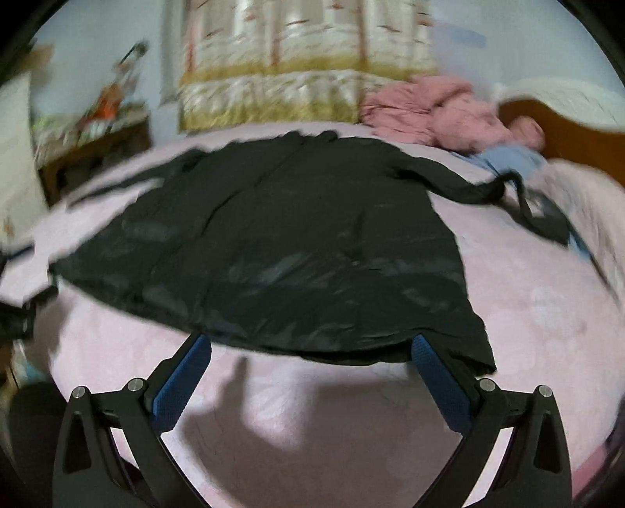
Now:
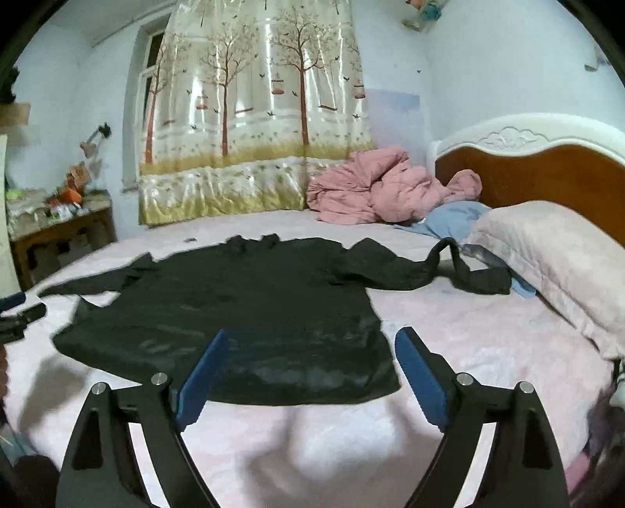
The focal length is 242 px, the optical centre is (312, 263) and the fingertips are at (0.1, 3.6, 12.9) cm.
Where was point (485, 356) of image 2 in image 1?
[550, 295]
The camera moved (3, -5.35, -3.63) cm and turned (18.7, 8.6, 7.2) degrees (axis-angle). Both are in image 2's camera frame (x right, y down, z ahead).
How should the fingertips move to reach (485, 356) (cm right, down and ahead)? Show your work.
In image 1: (550, 295)
Lens distortion: too large to triangulate
Depth by eye ~ 22.5 cm
Right of the camera ~ 21.5 cm
Down from the camera ~ 11.4 cm
From the fingertips = (right, down, depth) - fingertips = (21.5, 11.4, 22.5) - (0.1, 3.6, 12.9) = (21.4, 7.8, 9.6) cm
Between the fingers? no
